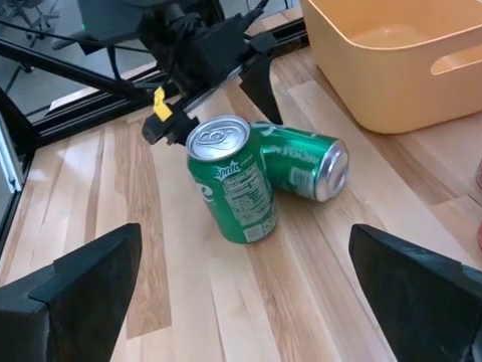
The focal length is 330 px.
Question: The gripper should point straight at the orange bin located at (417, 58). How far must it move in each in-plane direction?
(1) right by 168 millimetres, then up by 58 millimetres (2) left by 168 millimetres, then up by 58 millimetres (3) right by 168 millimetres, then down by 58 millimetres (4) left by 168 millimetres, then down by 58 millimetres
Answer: 1

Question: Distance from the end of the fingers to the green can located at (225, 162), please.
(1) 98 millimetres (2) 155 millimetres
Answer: 2

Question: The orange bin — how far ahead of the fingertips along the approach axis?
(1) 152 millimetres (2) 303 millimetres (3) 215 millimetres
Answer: 3

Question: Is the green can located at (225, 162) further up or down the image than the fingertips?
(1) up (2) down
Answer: 1

